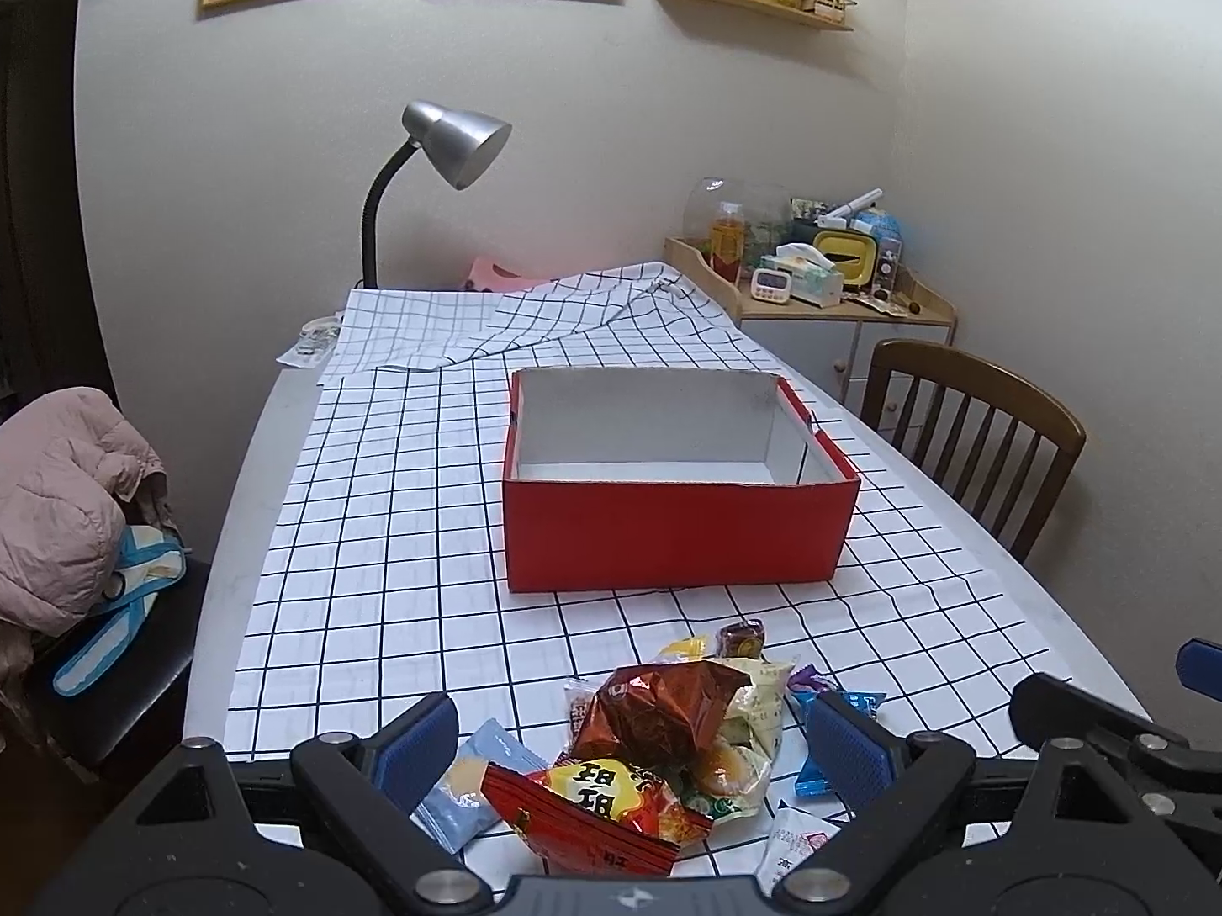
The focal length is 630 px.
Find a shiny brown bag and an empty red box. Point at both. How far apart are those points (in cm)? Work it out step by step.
Shiny brown bag: pixel (660, 708), depth ≈ 34.1 cm
Empty red box: pixel (677, 516), depth ≈ 48.2 cm
Gap across the image ≈ 11.4 cm
Depth gap = 48.2 − 34.1 = 14.1 cm
Straight-line distance = √(gap across the image² + depth gap²) = √(11.4² + 14.1²) = 18.1 cm
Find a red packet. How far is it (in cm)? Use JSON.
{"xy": [599, 811], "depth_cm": 29.5}
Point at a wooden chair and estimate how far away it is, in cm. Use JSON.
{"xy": [975, 428], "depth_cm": 113.8}
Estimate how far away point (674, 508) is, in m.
0.47
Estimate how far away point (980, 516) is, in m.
1.17
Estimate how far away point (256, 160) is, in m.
0.88
